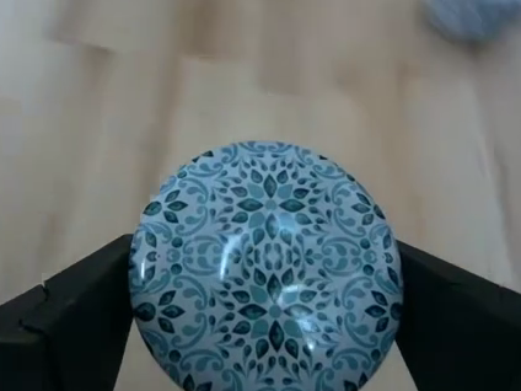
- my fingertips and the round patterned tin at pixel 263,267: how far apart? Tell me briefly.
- roughly 2.8cm
